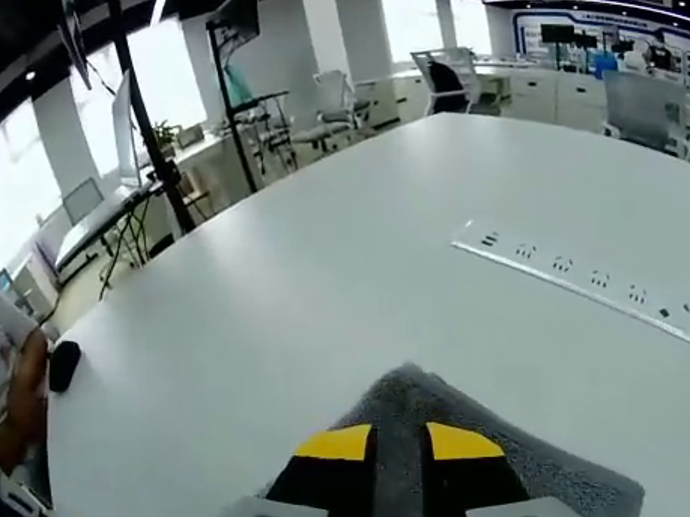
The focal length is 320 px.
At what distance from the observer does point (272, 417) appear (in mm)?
215

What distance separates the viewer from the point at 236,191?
291.7 cm

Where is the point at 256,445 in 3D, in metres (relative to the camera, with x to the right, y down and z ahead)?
(-0.069, 0.133, 0.197)

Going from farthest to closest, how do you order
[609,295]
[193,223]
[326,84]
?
1. [326,84]
2. [193,223]
3. [609,295]

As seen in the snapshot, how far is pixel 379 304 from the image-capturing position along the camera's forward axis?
0.934 feet

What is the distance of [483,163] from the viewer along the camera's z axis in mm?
500

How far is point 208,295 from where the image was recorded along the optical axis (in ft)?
1.238

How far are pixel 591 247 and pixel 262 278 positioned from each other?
0.376 metres

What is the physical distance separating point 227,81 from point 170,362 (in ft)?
5.758

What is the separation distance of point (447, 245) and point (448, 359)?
149 mm

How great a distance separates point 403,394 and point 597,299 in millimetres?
191

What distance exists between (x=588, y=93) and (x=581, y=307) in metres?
2.283

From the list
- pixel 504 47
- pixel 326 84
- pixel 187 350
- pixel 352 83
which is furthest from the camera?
pixel 504 47

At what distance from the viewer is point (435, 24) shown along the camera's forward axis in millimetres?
4616

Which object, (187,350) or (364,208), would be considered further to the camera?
(364,208)

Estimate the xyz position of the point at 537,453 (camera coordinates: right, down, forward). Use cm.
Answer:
(10.4, 10.8, 12.8)

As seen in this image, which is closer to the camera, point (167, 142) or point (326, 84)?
point (167, 142)

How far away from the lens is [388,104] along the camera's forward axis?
12.184 feet

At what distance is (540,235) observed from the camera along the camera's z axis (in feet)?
1.001

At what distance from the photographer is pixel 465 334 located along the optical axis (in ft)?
0.758

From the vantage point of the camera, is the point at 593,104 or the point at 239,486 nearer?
the point at 239,486

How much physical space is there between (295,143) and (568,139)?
8.887 feet

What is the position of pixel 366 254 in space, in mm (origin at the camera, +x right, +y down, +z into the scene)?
(23, -4, 355)
